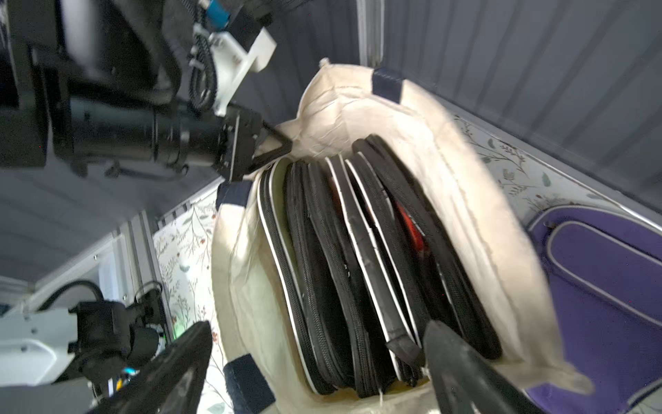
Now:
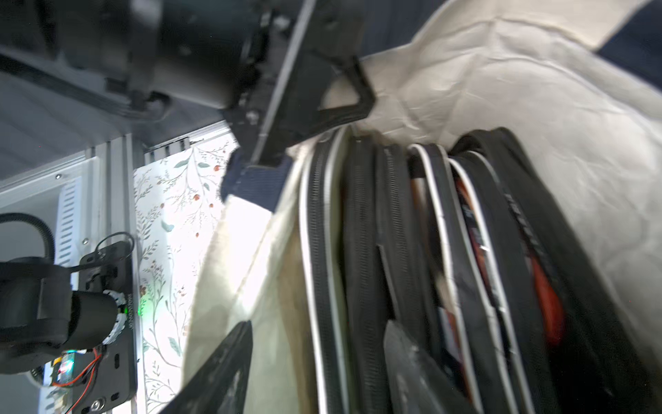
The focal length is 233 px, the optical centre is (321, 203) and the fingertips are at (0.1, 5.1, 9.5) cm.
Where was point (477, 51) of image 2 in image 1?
[337, 101]
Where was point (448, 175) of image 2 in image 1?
[343, 168]
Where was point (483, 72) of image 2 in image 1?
[346, 109]
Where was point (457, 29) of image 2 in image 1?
[317, 96]
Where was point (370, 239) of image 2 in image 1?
[301, 212]
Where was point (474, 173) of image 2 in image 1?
[357, 163]
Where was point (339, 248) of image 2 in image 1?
[286, 222]
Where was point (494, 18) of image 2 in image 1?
[332, 88]
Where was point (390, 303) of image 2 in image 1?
[318, 242]
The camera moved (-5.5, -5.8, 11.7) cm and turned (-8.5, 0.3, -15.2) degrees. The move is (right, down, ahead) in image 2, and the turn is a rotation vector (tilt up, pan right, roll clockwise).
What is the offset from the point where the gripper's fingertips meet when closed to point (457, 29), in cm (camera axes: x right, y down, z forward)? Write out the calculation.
Match in image 1: (317, 96)
Lens distortion: small
Without the rotation = (317, 96) rotated by (8.5, -0.3, 15.2) degrees = (351, 54)
Disparity in x = 351 − 457 = -106 px
Pixels from centre = 351 − 321 = 30 px
Depth = (focal length × move right − pixels from centre × move ahead) / disparity = (233 × (-5.5) − 30 × 11.7) / (-106) = (-1281.5 − 351) / (-106) = -1632.5 / (-106) = 15.4 cm
Right of the camera ≈ 9.0 cm
Down from the camera ≈ -10.8 cm
From the fingertips = (right, down, depth) − fingertips = (9.0, -10.8, 15.4) − (0.1, 5.1, 9.5) = (8.9, -15.9, 5.9) cm
Would closing now pinch that exact spot? no
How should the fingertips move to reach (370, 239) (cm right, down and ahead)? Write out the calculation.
Match in image 1: (301, 212)
Lens distortion: small
Without the rotation = (301, 212) rotated by (8.5, -0.3, 15.2) degrees = (303, 172)
Disparity in x = 303 − 370 = -67 px
Pixels from centre = 303 − 321 = -18 px
Depth = (focal length × move right − pixels from centre × move ahead) / disparity = (233 × (-5.5) − (-18) × 11.7) / (-67) = (-1281.5 − (-210.6)) / (-67) = -1070.9 / (-67) = 16.0 cm
Right of the camera ≈ 3.3 cm
Down from the camera ≈ 2.3 cm
From the fingertips = (right, down, depth) − fingertips = (3.3, 2.3, 16.0) − (0.1, 5.1, 9.5) = (3.2, -2.8, 6.5) cm
Would closing now pinch that exact spot? no
